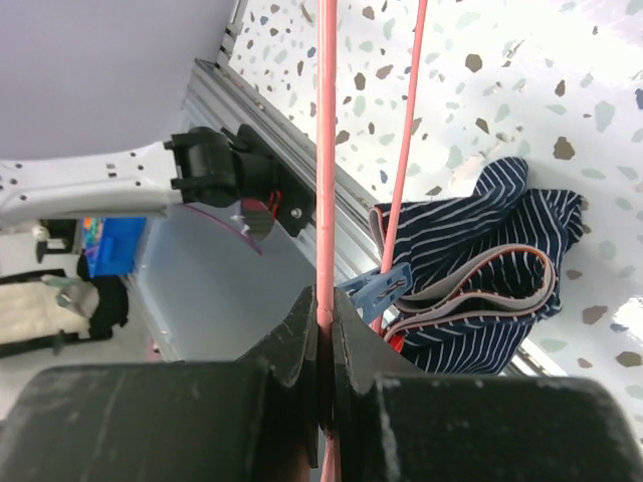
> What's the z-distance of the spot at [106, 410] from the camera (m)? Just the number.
0.031
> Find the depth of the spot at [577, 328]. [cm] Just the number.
32.1
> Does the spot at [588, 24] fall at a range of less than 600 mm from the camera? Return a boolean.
true
